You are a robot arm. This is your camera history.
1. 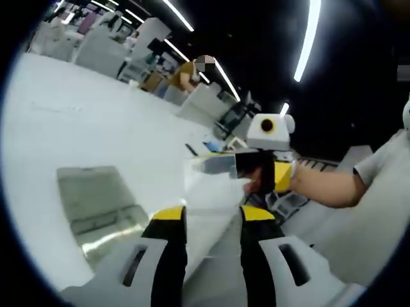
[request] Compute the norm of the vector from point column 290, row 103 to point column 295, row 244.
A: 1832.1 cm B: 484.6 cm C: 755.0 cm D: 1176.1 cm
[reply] B
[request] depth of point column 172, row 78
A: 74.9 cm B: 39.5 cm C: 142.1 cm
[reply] C
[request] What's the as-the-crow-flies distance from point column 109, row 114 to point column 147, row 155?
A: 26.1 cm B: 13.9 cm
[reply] A
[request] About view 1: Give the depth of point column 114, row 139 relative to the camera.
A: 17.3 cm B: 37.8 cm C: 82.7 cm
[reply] B
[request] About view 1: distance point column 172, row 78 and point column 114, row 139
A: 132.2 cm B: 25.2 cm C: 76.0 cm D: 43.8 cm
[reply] A
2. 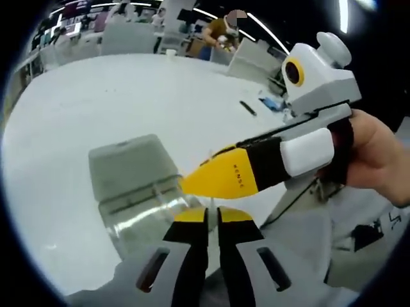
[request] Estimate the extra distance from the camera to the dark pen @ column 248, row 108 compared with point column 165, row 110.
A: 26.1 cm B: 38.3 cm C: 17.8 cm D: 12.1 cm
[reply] A
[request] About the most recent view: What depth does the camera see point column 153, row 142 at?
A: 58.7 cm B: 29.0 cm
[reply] B
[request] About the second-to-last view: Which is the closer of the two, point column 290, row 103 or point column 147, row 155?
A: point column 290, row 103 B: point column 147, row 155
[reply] B
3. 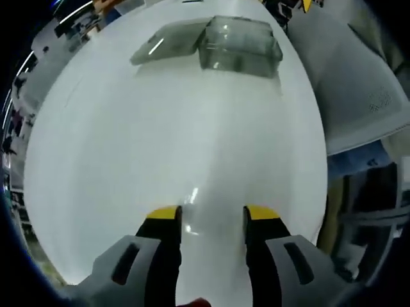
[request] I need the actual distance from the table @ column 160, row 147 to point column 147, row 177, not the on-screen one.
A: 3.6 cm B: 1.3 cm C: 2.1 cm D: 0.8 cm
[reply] A
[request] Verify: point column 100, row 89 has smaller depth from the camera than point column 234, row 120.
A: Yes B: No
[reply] B
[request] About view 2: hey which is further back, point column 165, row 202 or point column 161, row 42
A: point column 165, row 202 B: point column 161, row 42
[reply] B
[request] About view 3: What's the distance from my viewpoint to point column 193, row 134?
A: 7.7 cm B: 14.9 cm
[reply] B
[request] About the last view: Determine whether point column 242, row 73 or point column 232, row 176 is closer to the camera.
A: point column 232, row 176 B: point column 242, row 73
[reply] A
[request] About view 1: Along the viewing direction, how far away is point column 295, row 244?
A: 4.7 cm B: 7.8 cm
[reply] A
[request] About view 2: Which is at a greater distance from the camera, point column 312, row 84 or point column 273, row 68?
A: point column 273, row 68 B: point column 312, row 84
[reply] A
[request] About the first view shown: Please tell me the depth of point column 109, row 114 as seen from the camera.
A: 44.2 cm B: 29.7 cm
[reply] A
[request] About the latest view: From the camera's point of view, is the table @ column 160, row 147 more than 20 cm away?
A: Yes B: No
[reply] B
